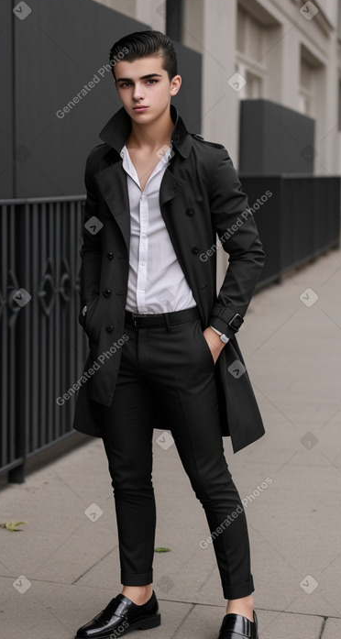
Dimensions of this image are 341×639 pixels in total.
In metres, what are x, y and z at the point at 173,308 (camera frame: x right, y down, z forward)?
(0.01, -0.03, 5.67)

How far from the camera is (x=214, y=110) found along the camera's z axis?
1976 centimetres

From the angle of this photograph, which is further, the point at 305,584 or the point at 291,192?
the point at 291,192

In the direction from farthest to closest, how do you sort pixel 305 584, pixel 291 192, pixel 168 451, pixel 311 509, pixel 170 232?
1. pixel 291 192
2. pixel 168 451
3. pixel 311 509
4. pixel 305 584
5. pixel 170 232

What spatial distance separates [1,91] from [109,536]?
2.30m

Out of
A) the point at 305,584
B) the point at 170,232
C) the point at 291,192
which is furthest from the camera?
the point at 291,192

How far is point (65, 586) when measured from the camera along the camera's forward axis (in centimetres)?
691

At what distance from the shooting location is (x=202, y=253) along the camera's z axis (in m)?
5.63

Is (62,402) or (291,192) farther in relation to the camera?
(291,192)

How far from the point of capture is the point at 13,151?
29.2 ft

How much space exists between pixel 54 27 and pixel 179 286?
434 centimetres

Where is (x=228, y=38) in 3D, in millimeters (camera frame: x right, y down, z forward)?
(680, -3279, 21044)

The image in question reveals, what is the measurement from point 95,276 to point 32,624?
127 centimetres

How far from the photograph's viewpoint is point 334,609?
21.4 feet

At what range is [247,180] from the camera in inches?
823

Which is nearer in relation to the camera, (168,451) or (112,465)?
(112,465)

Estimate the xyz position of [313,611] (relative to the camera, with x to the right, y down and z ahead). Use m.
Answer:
(0.52, 1.05, 6.52)

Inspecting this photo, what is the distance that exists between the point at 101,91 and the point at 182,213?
533cm

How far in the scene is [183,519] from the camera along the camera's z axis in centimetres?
825

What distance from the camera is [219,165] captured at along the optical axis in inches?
222

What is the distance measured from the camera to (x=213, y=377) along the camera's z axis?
19.0 ft

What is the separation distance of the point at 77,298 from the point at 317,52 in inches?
1193

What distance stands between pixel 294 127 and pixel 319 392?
1597 cm
